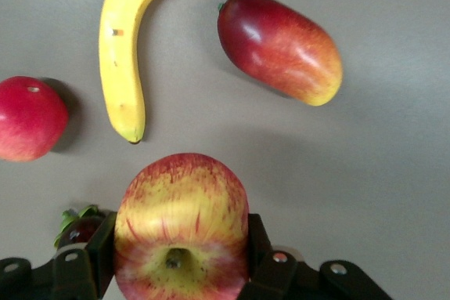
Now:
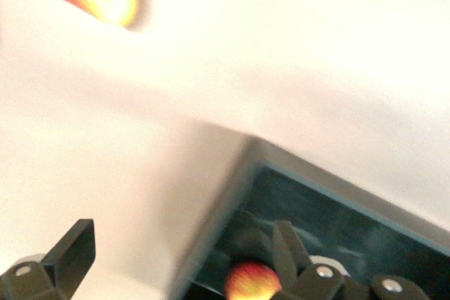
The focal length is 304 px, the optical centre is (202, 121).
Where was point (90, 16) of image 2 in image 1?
[270, 92]
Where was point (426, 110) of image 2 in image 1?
out of view
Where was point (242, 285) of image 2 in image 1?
out of view
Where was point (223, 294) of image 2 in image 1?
out of view
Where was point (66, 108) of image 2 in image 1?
hidden
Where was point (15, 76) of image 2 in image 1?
hidden
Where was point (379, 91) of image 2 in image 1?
out of view
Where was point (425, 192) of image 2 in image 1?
out of view
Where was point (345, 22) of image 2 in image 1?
out of view
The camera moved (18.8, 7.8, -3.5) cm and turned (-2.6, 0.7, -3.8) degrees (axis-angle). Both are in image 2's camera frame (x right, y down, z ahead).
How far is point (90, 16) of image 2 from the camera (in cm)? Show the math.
Same point in image 1: (270, 92)
Lens distortion: small
Corrected for the turn = (270, 92) rotated by (2.6, -0.7, 3.8) degrees = (269, 83)
Parallax in x = 269 - 90 = 179 px
Pixels from centre = 269 - 202 = 67 px
Depth = (focal length × move right - pixels from centre × move ahead) / parallax = (304 × 18.8 - 67 × (-3.5)) / 179 = (5715.2 - (-234.5)) / 179 = 5949.7 / 179 = 33.2 cm
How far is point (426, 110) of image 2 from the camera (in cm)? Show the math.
Same point in image 1: out of view, so can't triangulate
Depth by eye ≈ 32.7 cm
